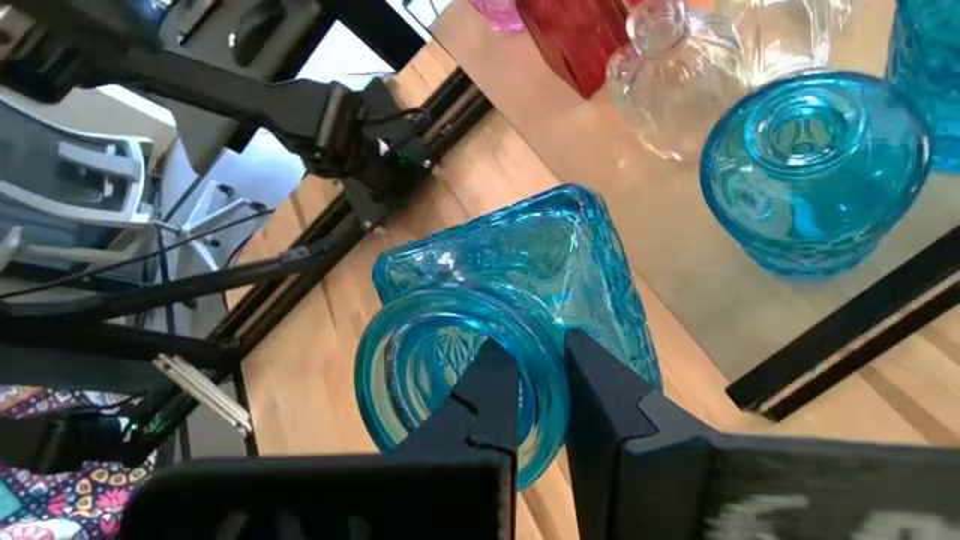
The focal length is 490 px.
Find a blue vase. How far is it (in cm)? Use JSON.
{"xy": [518, 276], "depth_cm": 11.5}
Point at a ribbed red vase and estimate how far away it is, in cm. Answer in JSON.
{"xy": [575, 27], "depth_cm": 28.9}
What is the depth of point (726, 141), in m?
0.188
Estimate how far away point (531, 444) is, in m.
0.090
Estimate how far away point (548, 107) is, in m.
0.343
